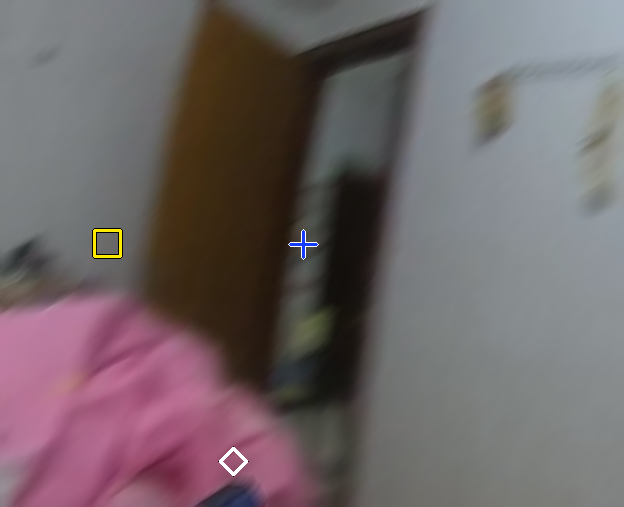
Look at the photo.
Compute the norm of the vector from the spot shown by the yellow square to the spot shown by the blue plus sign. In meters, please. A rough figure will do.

About 0.8 m.

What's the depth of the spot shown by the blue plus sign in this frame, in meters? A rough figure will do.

About 2.9 m.

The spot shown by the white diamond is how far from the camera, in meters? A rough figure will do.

About 1.2 m.

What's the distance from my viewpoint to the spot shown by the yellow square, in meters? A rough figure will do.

About 2.6 m.

